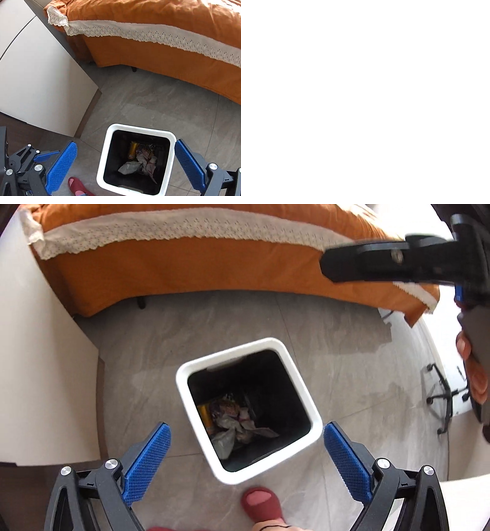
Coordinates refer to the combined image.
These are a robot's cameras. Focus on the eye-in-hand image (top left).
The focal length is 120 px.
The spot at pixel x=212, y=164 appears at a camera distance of 0.057m.
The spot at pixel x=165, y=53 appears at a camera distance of 0.426m.
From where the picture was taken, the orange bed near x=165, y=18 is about 0.290m away.
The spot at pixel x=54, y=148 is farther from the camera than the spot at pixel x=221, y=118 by 0.218m.
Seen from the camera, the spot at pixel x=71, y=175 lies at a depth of 0.615m.
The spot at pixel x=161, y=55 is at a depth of 0.454m.
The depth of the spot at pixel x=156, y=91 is 0.692m.
